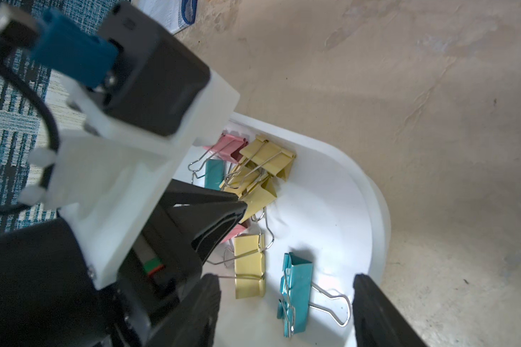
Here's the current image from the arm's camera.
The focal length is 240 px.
Which side of the gripper, from the camera's view, would an incorrect description put the pink clip @ [229, 145] on, right or left? -> right
Rejecting the object shown higher in the frame, which of the teal binder clip @ [297, 267] or the pink clip @ [229, 145] would be chosen? -> the teal binder clip
